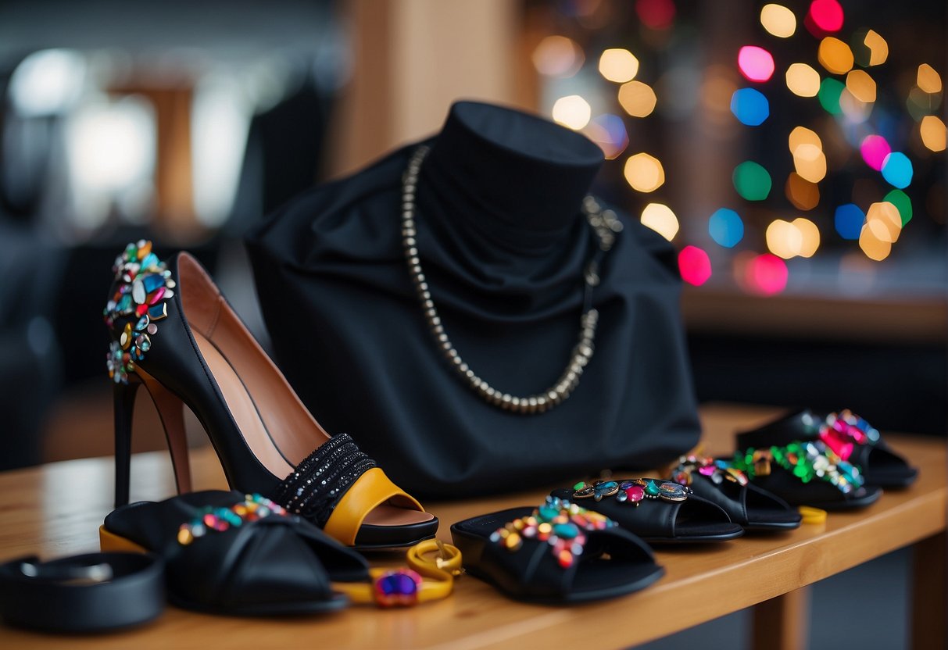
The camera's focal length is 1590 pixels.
The camera depth at the draped black cloth is 105.5 cm.
Behind the black sandal at (236, 553), at a greater camera distance, sits the black high heel shoe at (238, 405), by 22.1 cm.
The Euclidean distance from the beaded necklace at (441, 339) to the black high heel shoe at (238, 405) measures 13.9 cm.
Along the camera's viewing axis, the spot at (526, 345) is 108.2 cm out.
The black sandal at (236, 553) lies at a distance from the spot at (502, 124) of about 40.1 cm.
The estimated depth of the spot at (338, 316) from the camera is 101.8 cm.
The draped black cloth at (481, 307) and the spot at (583, 316) are 8.7 cm apart.
The camera sees the beaded necklace at a depth of 103.7 cm.
